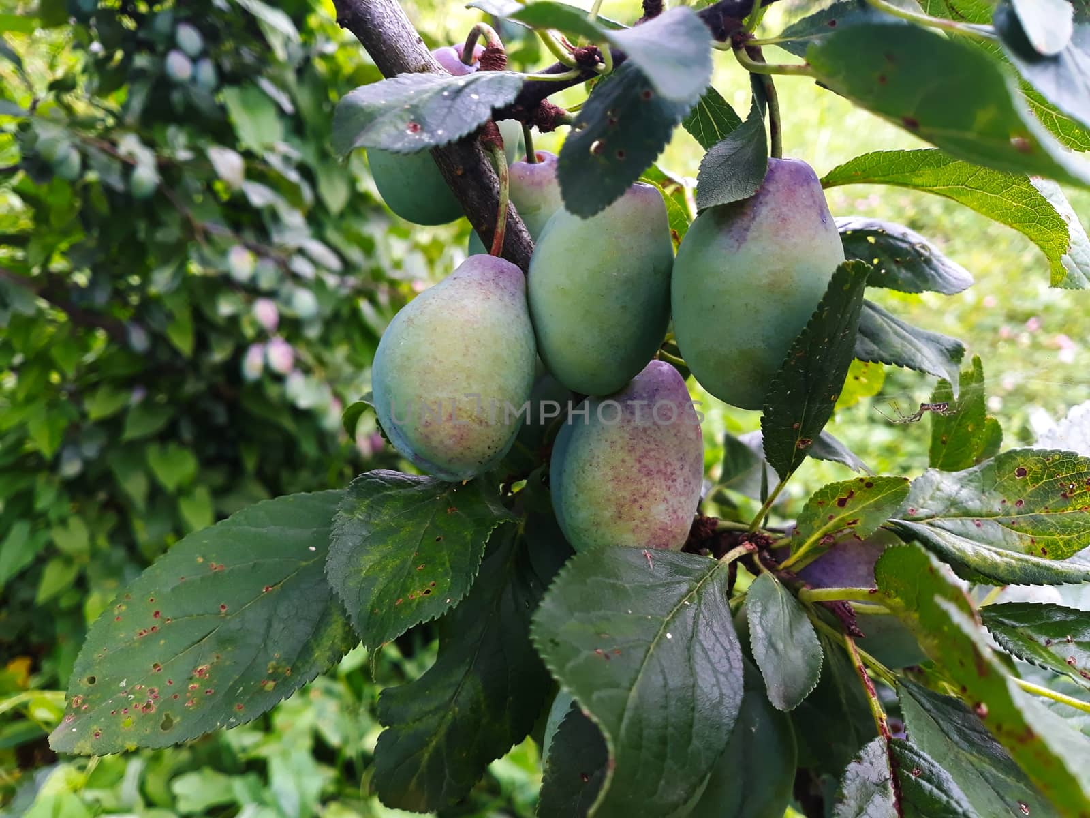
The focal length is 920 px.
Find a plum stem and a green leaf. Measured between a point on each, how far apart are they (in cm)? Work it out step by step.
Plum stem: at (503, 196), depth ≈ 16.6 cm
Green leaf: at (210, 632), depth ≈ 17.1 cm
Offset across the image ≈ 9.7 cm
Depth offset = 17.1 - 16.6 = 0.5 cm
Distance = √(offset across the image² + depth offset²) = √(9.7² + 0.5²) = 9.7 cm
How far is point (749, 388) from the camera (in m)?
0.16
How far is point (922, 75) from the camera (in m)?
0.12
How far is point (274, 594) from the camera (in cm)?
17.8
